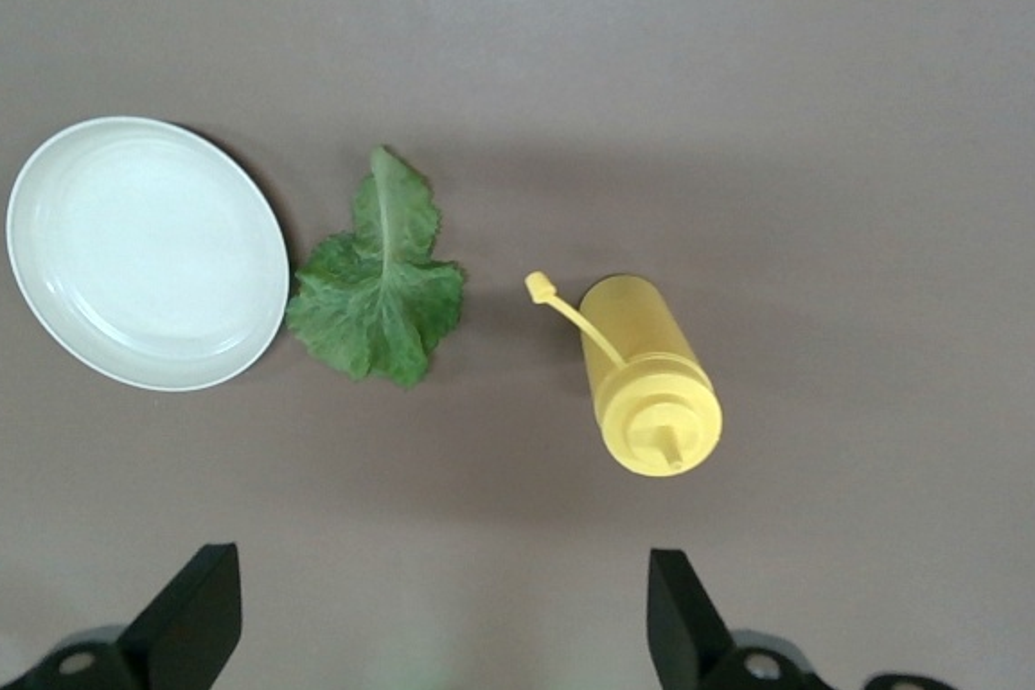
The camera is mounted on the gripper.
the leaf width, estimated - 109 mm
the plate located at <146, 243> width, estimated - 202 mm
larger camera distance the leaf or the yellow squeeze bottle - The leaf
